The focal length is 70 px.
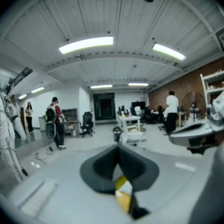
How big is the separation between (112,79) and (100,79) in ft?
2.17

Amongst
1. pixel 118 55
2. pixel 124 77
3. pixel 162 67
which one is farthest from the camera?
pixel 124 77

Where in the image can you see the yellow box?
(123,200)

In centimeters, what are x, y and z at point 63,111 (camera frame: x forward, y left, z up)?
(271.8, 225.3, 3.2)

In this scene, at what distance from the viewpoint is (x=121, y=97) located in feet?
15.43

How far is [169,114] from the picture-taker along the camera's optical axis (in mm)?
1807

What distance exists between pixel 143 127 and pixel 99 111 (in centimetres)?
314.6

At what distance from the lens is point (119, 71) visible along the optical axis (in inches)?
108.26

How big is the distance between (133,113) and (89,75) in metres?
2.83

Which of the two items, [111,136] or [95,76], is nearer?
[111,136]

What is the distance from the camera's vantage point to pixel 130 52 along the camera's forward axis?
159.4 centimetres

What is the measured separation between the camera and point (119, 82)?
142.46 inches

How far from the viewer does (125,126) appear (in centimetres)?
143.9

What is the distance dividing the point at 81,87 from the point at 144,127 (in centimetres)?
379.5

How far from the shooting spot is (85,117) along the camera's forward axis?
9.865 feet

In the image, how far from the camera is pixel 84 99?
342.0 cm

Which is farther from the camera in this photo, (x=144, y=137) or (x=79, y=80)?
(x=79, y=80)

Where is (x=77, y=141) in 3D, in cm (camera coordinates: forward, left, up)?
(219.2, 128.0, -107.1)
